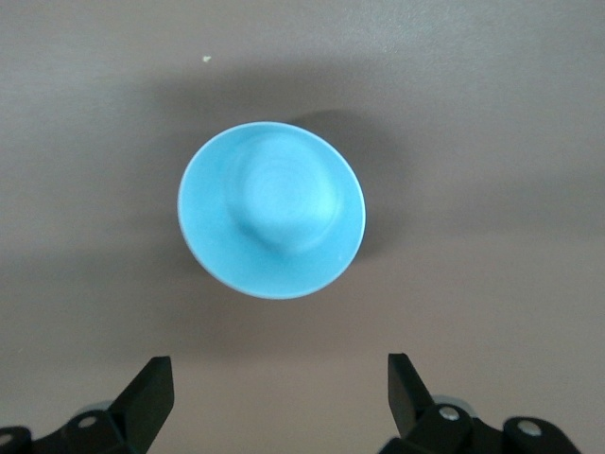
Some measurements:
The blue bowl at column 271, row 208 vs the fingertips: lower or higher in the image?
Higher
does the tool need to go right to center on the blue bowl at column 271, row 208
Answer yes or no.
No
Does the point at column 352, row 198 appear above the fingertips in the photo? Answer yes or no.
Yes
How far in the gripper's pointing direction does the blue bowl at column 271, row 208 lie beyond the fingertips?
117 mm
